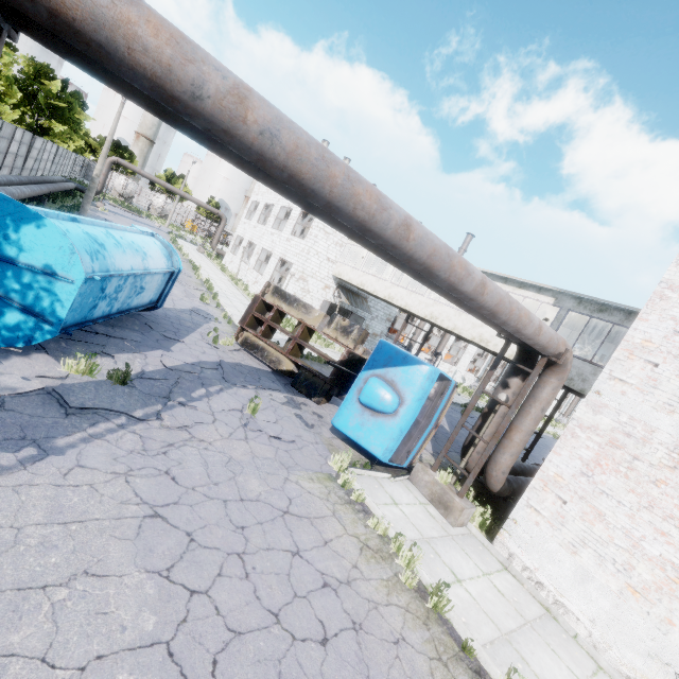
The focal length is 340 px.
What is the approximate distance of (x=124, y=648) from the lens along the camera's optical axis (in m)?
3.32

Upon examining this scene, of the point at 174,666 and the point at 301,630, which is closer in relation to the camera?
the point at 174,666

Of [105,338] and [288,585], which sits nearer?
[288,585]

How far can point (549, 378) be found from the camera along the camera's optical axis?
880 cm

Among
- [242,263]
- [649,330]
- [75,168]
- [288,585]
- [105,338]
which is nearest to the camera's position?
[288,585]

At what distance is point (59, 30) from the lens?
2.53m

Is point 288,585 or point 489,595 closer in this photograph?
point 288,585

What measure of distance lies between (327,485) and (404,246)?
5523 millimetres

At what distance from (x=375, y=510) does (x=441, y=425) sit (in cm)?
1111

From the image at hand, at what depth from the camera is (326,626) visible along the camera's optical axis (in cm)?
451

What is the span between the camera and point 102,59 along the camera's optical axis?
106 inches

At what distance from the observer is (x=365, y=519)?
7094mm

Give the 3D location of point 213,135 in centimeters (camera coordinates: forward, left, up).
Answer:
(327, 121, 197)

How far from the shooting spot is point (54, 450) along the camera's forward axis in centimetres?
507

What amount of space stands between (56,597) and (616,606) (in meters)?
9.07

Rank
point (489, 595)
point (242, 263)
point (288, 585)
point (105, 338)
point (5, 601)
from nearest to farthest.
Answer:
point (5, 601) → point (288, 585) → point (489, 595) → point (105, 338) → point (242, 263)

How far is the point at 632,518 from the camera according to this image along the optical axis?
21.9ft

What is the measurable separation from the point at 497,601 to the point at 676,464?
170 inches

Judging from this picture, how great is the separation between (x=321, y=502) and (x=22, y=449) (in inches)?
196

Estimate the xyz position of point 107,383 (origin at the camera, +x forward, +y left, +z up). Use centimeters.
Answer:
(722, 493, -94)

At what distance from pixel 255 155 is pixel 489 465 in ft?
30.7

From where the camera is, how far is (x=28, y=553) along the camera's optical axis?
145 inches

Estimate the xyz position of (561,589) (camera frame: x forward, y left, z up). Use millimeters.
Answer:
(7176, -4698, -5281)
